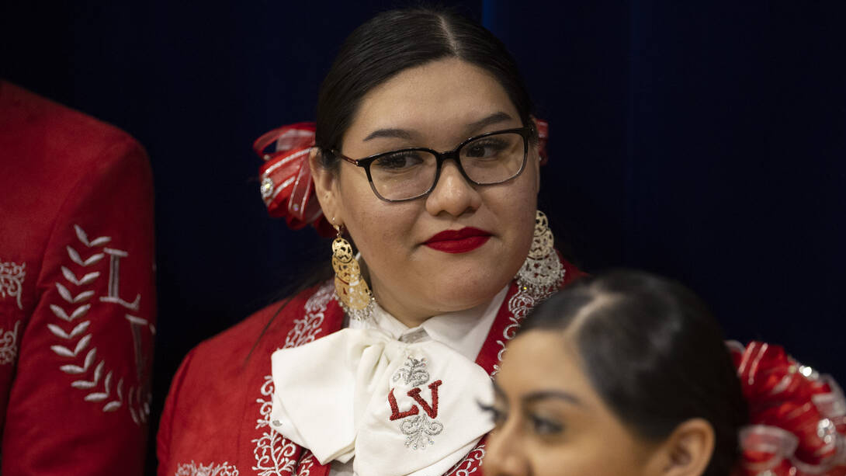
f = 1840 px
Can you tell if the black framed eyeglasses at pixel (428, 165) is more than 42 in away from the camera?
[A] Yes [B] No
[A]
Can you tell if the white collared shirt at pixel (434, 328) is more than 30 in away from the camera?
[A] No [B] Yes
[B]
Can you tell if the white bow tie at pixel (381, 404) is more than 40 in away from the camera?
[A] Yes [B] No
[A]
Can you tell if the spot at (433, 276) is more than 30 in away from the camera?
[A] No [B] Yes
[B]
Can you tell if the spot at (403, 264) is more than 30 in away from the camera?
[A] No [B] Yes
[B]
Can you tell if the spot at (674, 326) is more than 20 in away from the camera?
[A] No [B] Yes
[B]
